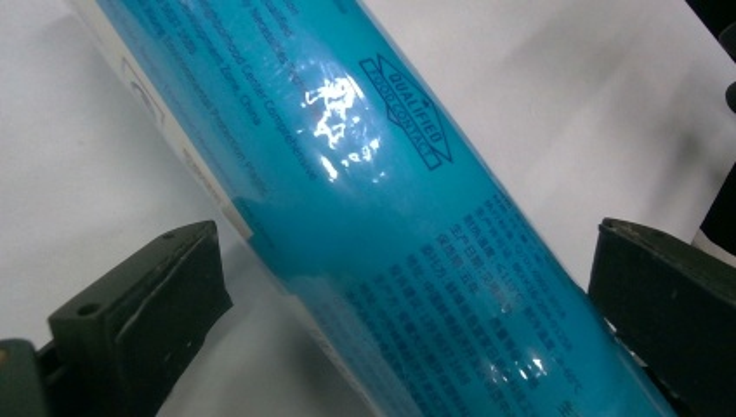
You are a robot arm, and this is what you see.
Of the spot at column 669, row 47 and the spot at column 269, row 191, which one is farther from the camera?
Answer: spot at column 669, row 47
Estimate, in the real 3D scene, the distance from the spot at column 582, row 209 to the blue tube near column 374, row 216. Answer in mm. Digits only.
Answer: 140
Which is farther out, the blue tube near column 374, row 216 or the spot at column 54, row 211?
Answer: spot at column 54, row 211
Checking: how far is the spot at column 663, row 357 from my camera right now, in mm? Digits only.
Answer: 69
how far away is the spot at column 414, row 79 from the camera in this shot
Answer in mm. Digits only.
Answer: 77
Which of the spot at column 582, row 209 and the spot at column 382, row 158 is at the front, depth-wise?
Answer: spot at column 382, row 158
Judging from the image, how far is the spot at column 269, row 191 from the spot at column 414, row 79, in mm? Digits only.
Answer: 37
